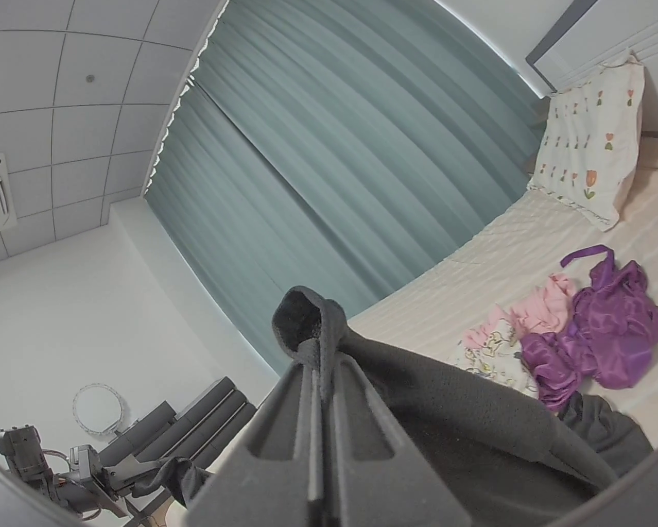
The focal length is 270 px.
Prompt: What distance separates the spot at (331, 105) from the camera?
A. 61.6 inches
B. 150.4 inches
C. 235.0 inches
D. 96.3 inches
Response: A

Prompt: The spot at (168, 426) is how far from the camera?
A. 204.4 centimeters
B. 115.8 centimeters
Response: A

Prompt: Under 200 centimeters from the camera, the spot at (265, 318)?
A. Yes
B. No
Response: B

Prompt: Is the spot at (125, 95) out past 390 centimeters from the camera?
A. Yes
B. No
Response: B

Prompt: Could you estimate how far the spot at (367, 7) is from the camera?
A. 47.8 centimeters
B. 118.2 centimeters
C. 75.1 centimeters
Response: B

